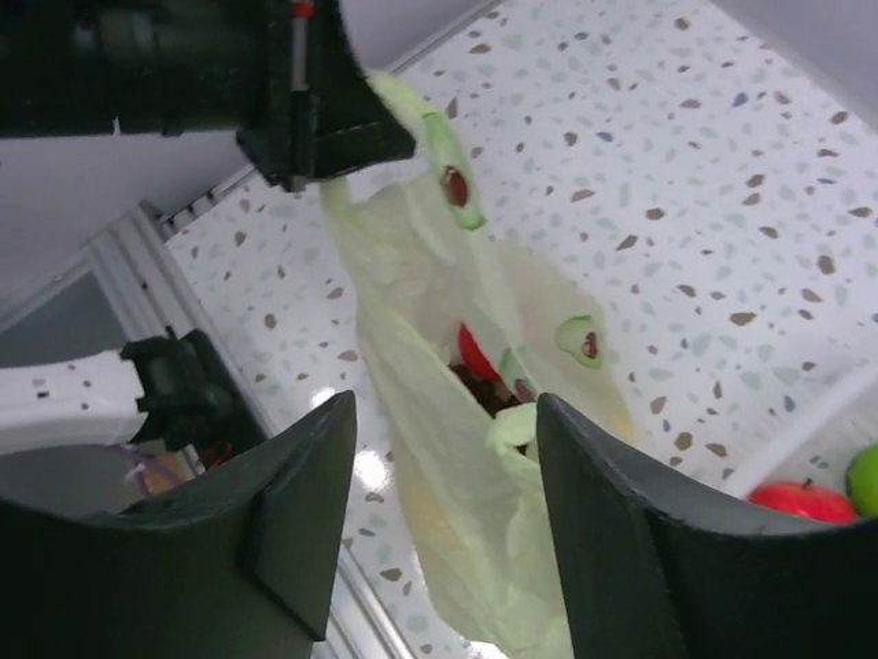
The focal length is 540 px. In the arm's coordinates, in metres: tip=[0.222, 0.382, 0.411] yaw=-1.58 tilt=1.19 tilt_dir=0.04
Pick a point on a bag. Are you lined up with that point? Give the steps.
Bag: at (458, 273)
Spot straight below the gripper: (493, 469)
Error right in the picture ≈ -0.010 m
Error up in the picture ≈ 0.096 m
Picture right, in the arm's axes = (cos(yaw), sin(yaw)) = (cos(-1.58), sin(-1.58)) = (-0.009, -1.000)
Picture up, in the arm's axes = (-sin(yaw), cos(yaw)) = (1.000, -0.009)
Move = error right × picture right + error up × picture up = -0.010 × (-0.009, -1.000) + 0.096 × (1.000, -0.009) = (0.096, 0.009) m
Target = tip + move = (0.222, 0.382) + (0.096, 0.009) = (0.318, 0.391) m
Length of the move = √(0.096² + 0.009²) = 0.096 m
Lined up (within 0.02 m)? 0.096 ≥ 0.02, so no
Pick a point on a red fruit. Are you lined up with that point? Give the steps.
Red fruit: at (803, 500)
Spot straight below the gripper: (493, 469)
Error right in the picture ≈ 0.235 m
Error up in the picture ≈ -0.020 m
Picture right, in the arm's axes = (cos(yaw), sin(yaw)) = (cos(-1.58), sin(-1.58)) = (-0.009, -1.000)
Picture up, in the arm's axes = (-sin(yaw), cos(yaw)) = (1.000, -0.009)
Move = error right × picture right + error up × picture up = 0.235 × (-0.009, -1.000) + (-0.020) × (1.000, -0.009) = (-0.022, -0.235) m
Target = tip + move = (0.222, 0.382) + (-0.022, -0.235) = (0.200, 0.147) m
Length of the move = √((-0.022)² + (-0.235)²) = 0.236 m
Lined up (within 0.02 m)? 0.236 ≥ 0.02, so no
